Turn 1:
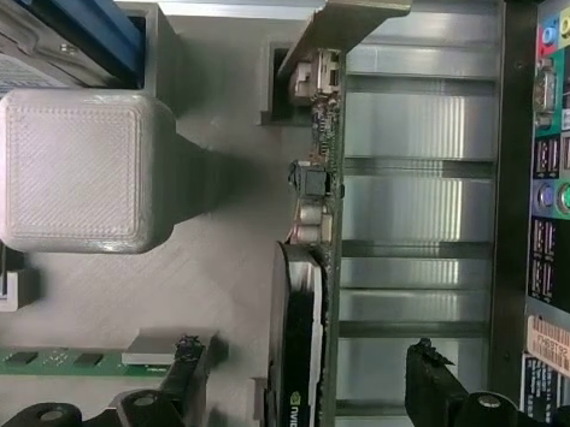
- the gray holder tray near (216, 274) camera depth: 225 mm.
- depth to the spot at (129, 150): 80 mm.
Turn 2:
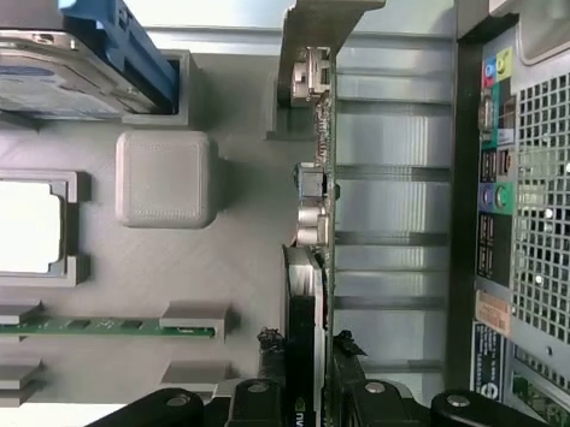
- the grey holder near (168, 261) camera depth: 281 mm.
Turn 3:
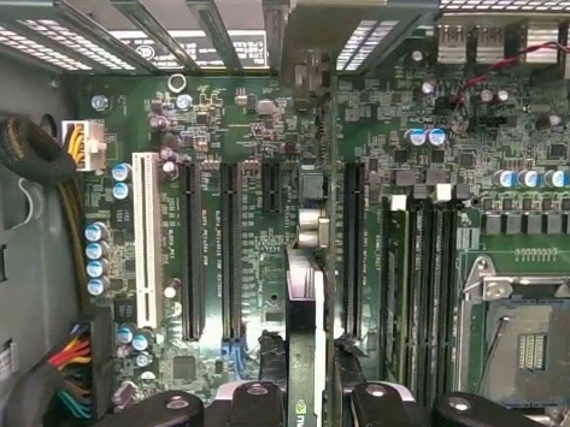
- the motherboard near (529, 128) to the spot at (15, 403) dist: 262 mm.
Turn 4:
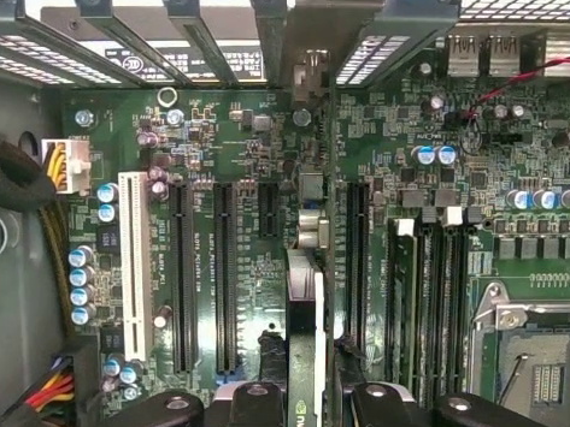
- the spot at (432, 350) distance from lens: 229 mm.
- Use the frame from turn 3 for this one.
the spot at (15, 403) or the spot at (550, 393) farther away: The spot at (550, 393).
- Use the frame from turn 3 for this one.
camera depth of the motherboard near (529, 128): 236 mm.
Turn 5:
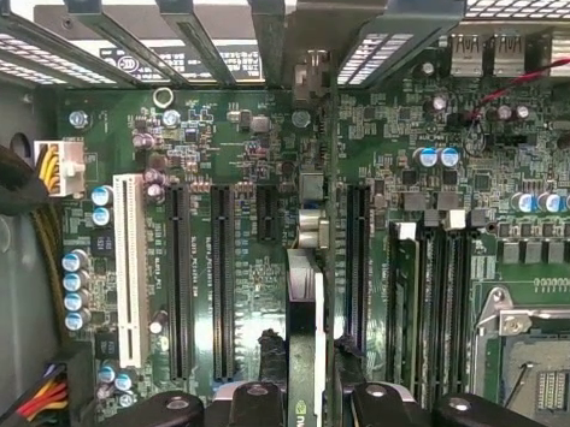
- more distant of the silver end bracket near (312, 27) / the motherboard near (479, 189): The motherboard.
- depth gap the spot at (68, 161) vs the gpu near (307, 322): 59 mm.
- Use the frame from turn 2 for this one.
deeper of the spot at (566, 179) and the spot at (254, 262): The spot at (254, 262).
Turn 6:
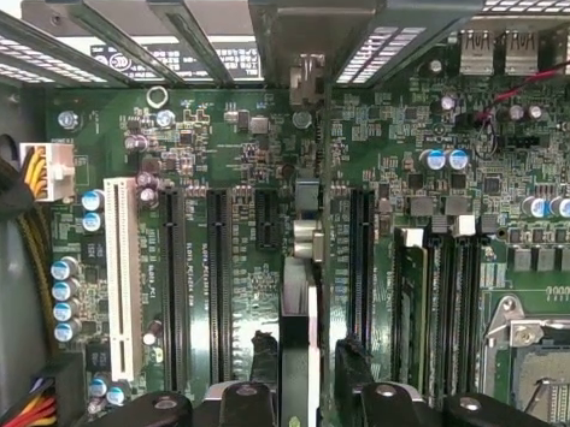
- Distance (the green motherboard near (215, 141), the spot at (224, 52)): 64 mm.
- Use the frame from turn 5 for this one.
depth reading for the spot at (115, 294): 221 mm.
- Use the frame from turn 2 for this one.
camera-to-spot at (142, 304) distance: 282 mm.
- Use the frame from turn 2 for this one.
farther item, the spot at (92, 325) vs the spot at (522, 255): The spot at (92, 325).
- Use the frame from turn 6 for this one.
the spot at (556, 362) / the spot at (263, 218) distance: 147 mm.
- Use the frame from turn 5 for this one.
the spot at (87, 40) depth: 132 mm.
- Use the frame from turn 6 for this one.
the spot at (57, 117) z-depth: 201 mm.
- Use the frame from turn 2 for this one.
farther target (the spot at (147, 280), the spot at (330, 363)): The spot at (147, 280).
